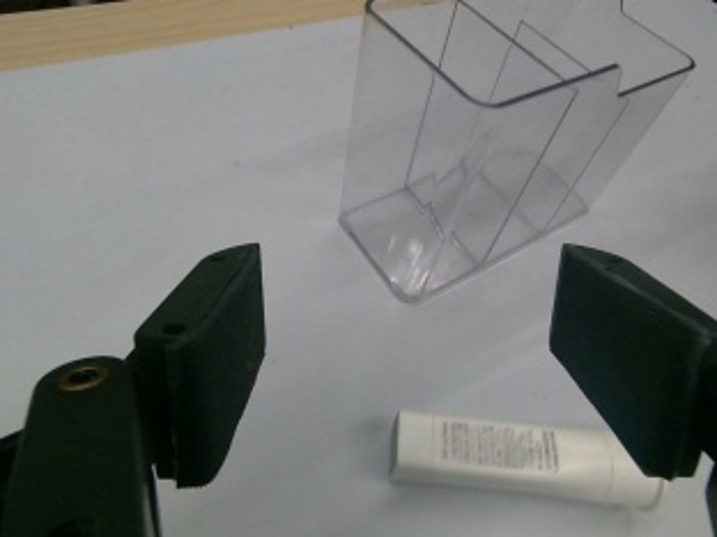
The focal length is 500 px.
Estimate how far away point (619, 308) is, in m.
0.086
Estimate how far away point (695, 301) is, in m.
0.243
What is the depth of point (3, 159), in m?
0.233
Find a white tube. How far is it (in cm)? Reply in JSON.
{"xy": [520, 455], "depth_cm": 16.6}
